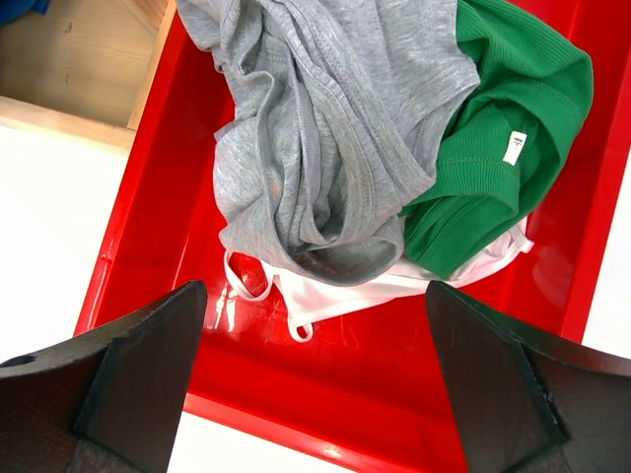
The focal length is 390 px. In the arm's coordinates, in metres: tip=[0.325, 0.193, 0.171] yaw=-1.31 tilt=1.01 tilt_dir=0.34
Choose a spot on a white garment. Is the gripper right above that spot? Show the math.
White garment: at (314, 301)
Where the gripper would land: (340, 291)
Error right in the image ≈ -0.020 m
Error up in the image ≈ -0.007 m
Image right, in the arm's axes = (cos(yaw), sin(yaw)) = (cos(-1.31), sin(-1.31)) = (0.258, -0.966)
Image up, in the arm's axes = (-sin(yaw), cos(yaw)) = (0.966, 0.258)
Move = error right × image right + error up × image up = -0.020 × (0.258, -0.966) + (-0.007) × (0.966, 0.258) = (-0.012, 0.018) m
Goal = tip + move = (0.325, 0.193) + (-0.012, 0.018) = (0.313, 0.211) m
Length of the move = √((-0.012)² + 0.018²) = 0.022 m
Lined up (within 0.02 m)? 0.022 ≥ 0.02, so no
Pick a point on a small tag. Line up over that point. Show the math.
Small tag: at (518, 138)
Where the gripper would land: (340, 291)
Error right in the image ≈ 0.108 m
Error up in the image ≈ 0.087 m
Image right, in the arm's axes = (cos(yaw), sin(yaw)) = (cos(-1.31), sin(-1.31)) = (0.258, -0.966)
Image up, in the arm's axes = (-sin(yaw), cos(yaw)) = (0.966, 0.258)
Move = error right × image right + error up × image up = 0.108 × (0.258, -0.966) + 0.087 × (0.966, 0.258) = (0.112, -0.082) m
Goal = tip + move = (0.325, 0.193) + (0.112, -0.082) = (0.437, 0.111) m
Length of the move = √(0.112² + (-0.082)²) = 0.139 m
Lined up already (within 0.02 m)? 0.139 ≥ 0.02, so no
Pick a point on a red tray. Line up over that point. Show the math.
Red tray: at (353, 398)
Where the gripper would land: (340, 291)
Error right in the image ≈ 0.007 m
Error up in the image ≈ -0.077 m
Image right, in the arm's axes = (cos(yaw), sin(yaw)) = (cos(-1.31), sin(-1.31)) = (0.258, -0.966)
Image up, in the arm's axes = (-sin(yaw), cos(yaw)) = (0.966, 0.258)
Move = error right × image right + error up × image up = 0.007 × (0.258, -0.966) + (-0.077) × (0.966, 0.258) = (-0.073, -0.027) m
Goal = tip + move = (0.325, 0.193) + (-0.073, -0.027) = (0.252, 0.166) m
Length of the move = √((-0.073)² + (-0.027)²) = 0.078 m
Lined up already (within 0.02 m)? 0.078 ≥ 0.02, so no
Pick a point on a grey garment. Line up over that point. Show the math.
Grey garment: at (347, 89)
Where the gripper would land: (340, 291)
Error right in the image ≈ 0.013 m
Error up in the image ≈ 0.094 m
Image right, in the arm's axes = (cos(yaw), sin(yaw)) = (cos(-1.31), sin(-1.31)) = (0.258, -0.966)
Image up, in the arm's axes = (-sin(yaw), cos(yaw)) = (0.966, 0.258)
Move = error right × image right + error up × image up = 0.013 × (0.258, -0.966) + 0.094 × (0.966, 0.258) = (0.094, 0.012) m
Goal = tip + move = (0.325, 0.193) + (0.094, 0.012) = (0.419, 0.205) m
Length of the move = √(0.094² + 0.012²) = 0.095 m
Lined up already (within 0.02 m)? 0.095 ≥ 0.02, so no
